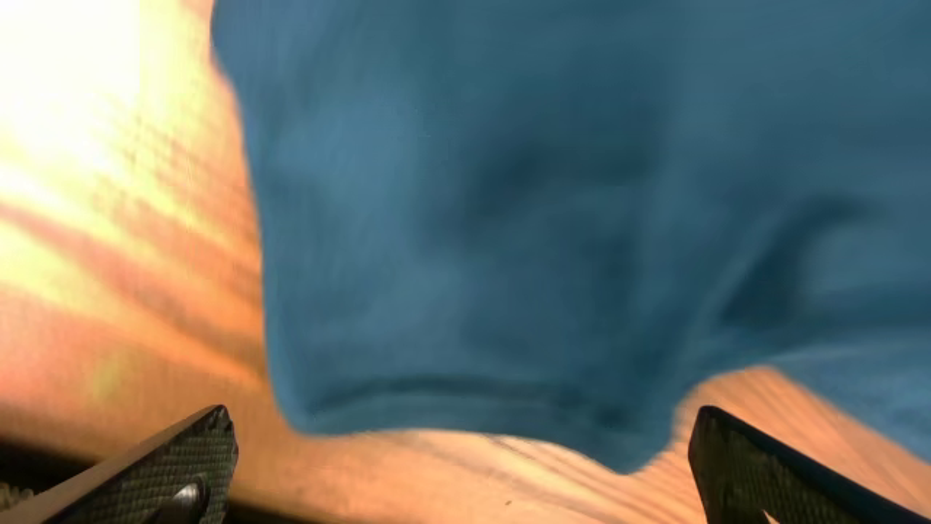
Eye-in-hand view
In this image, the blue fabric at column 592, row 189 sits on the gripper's right.
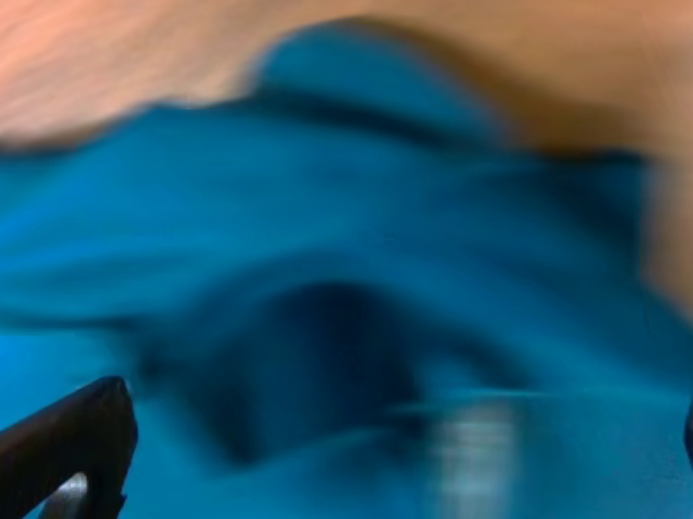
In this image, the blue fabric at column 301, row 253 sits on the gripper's left.
